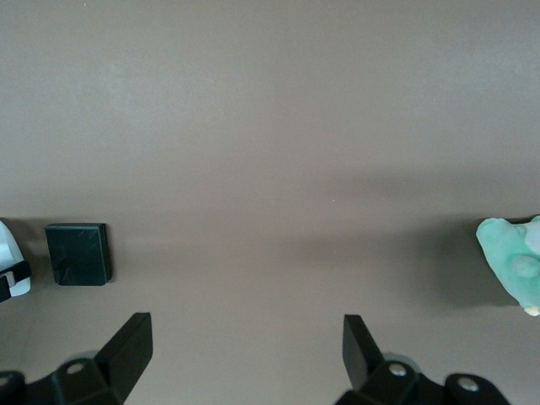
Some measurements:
How far is the point near x=78, y=253 in front of your fingers, counting only the direction they point? I need it in millimeters.
262 millimetres
Am I to the right of the point near x=78, y=253, meaning I should slide left?
Yep
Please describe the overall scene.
A mostly empty greyish-beige surface is seen, with a dark square block and a partly visible white and black object at the left edge. A mint-green object that looks like a soft toy is partly visible at the right edge. Two black gripper fingers extend into view from the bottom.
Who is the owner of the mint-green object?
The photo does not reveal this.
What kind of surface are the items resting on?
A plain, smooth greyish-beige surface.
